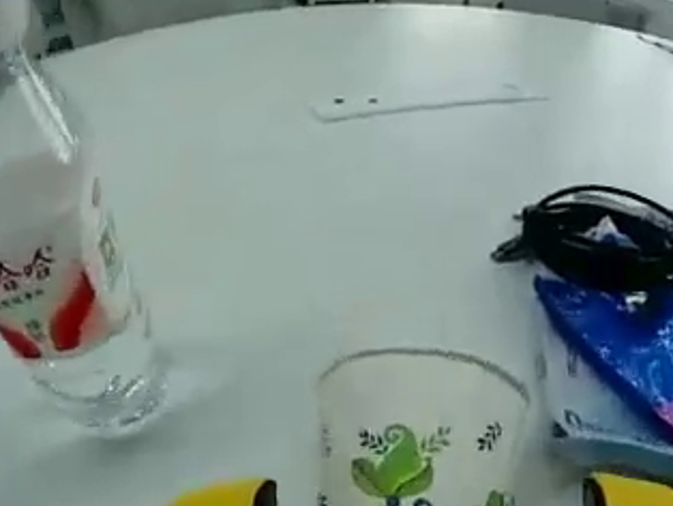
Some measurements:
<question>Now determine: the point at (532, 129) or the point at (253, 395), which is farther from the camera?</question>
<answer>the point at (532, 129)</answer>
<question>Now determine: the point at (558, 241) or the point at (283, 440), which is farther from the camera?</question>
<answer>the point at (558, 241)</answer>
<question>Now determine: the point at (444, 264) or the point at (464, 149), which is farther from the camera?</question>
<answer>the point at (464, 149)</answer>
